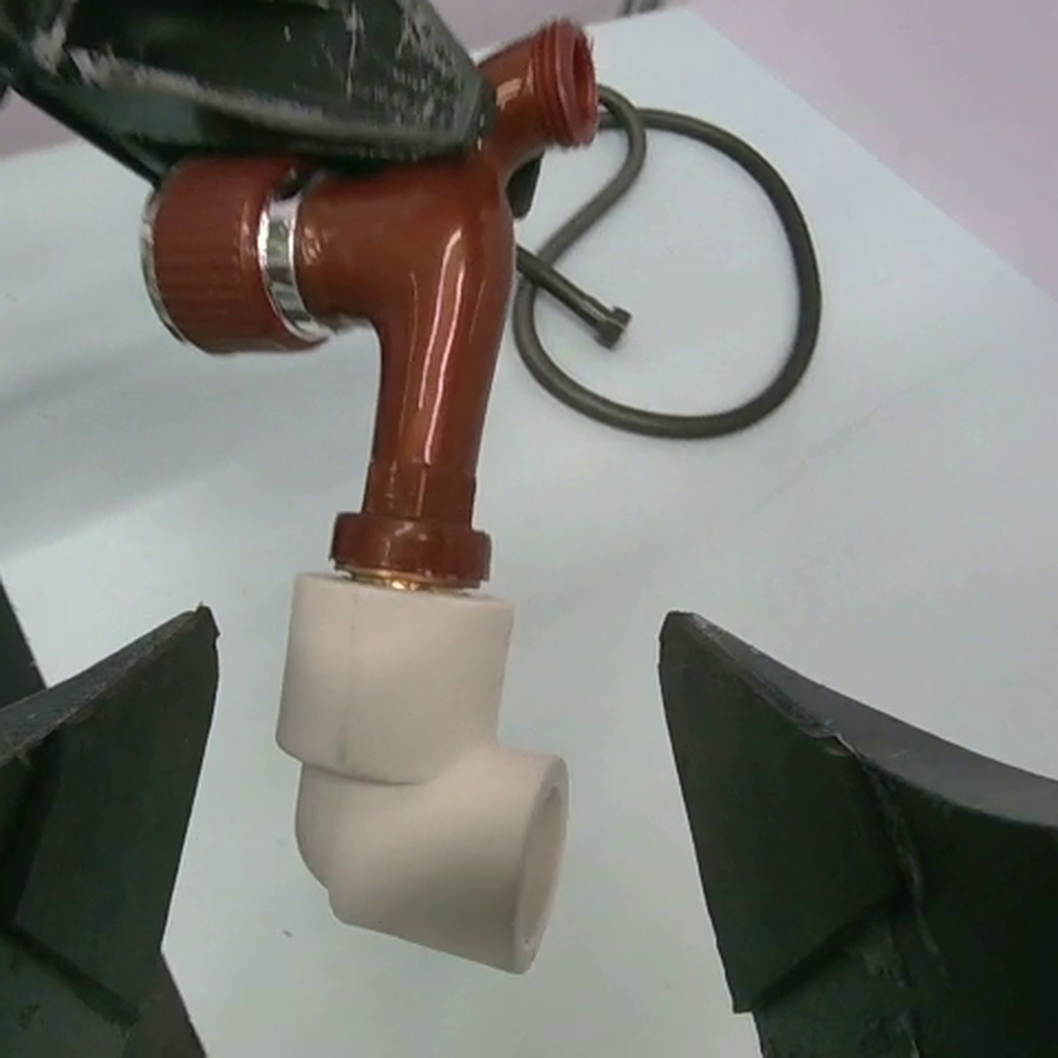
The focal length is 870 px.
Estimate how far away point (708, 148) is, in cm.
65.7
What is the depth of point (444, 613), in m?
0.129
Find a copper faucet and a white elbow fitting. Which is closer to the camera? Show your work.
Copper faucet: pixel (270, 252), depth ~ 14.9 cm
White elbow fitting: pixel (430, 827), depth ~ 12.3 cm
Compare the depths: 12.3 < 14.9
Closer to the camera: white elbow fitting
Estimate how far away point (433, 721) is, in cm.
12.7
